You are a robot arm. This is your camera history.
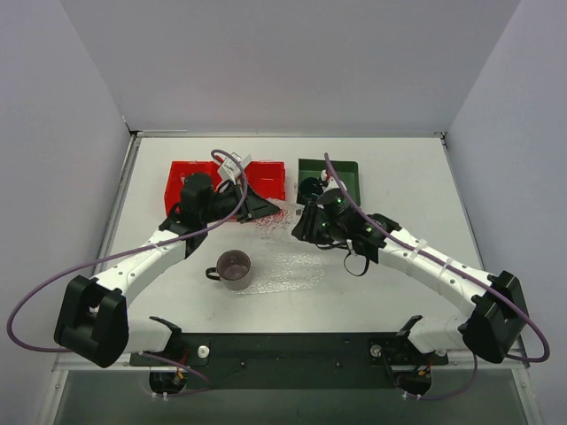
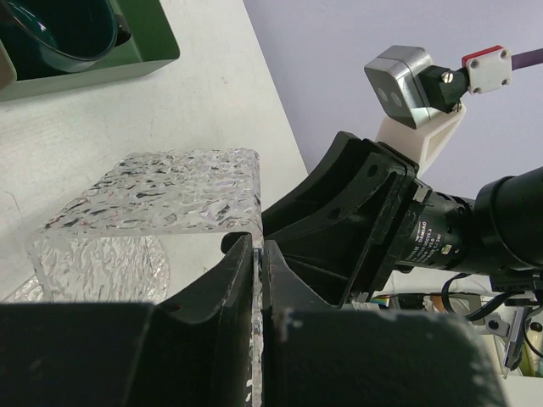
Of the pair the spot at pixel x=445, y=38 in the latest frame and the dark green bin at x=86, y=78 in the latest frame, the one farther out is the spot at pixel x=445, y=38 in the latest frame.
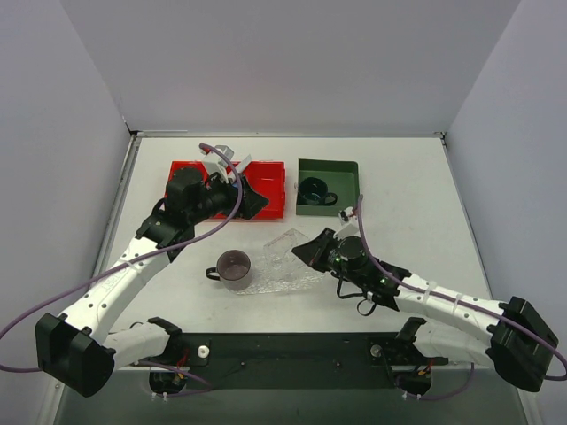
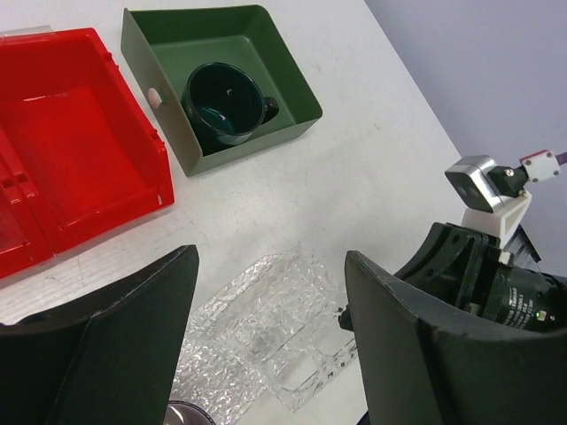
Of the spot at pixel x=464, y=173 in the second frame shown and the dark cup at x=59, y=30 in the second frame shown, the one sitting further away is the spot at pixel x=464, y=173 in the second frame shown.
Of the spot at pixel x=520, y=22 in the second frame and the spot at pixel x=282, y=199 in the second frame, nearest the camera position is the spot at pixel x=282, y=199 in the second frame.
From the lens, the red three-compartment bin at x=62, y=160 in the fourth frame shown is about 35.3 centimetres away.
